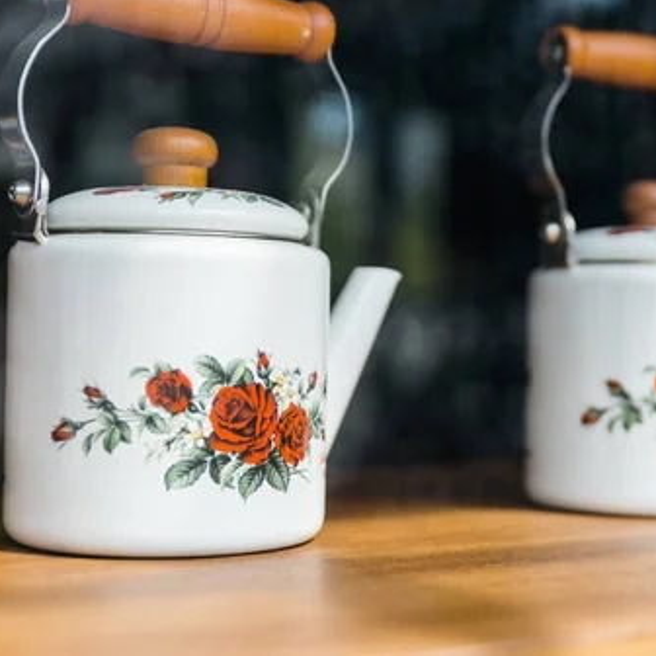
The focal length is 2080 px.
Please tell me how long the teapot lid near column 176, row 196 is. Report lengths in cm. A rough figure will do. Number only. 9
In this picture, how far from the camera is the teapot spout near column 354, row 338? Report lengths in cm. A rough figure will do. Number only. 83
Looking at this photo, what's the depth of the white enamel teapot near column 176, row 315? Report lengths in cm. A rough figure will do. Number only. 74
